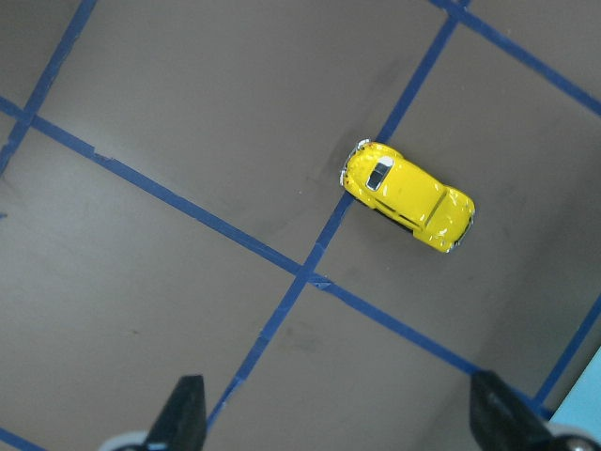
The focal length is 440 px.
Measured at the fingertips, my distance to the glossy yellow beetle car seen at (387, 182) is 19 centimetres.
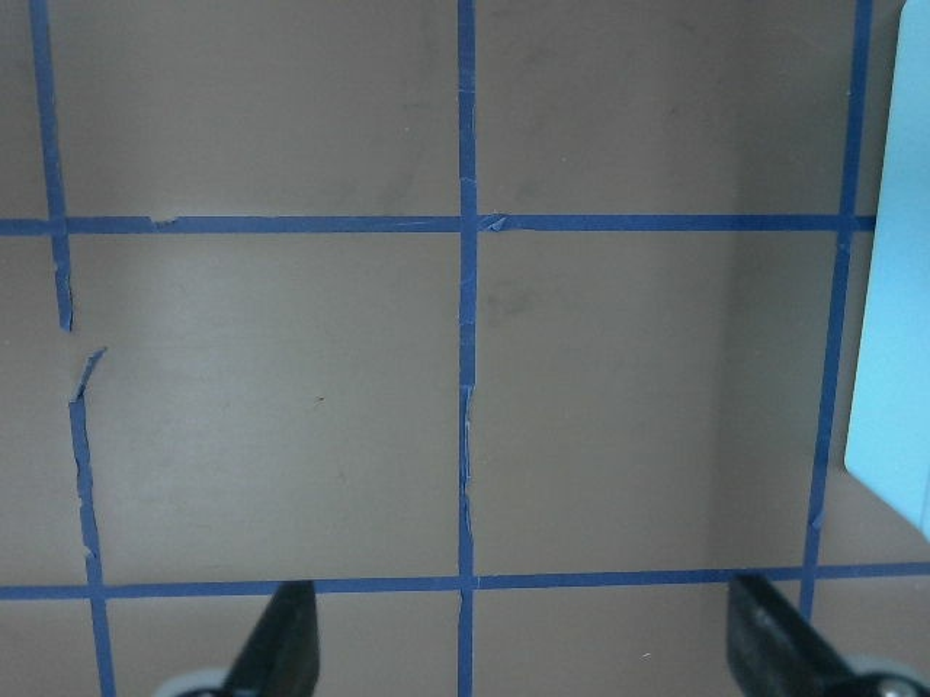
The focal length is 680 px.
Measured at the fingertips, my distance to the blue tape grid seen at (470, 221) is 29 centimetres.
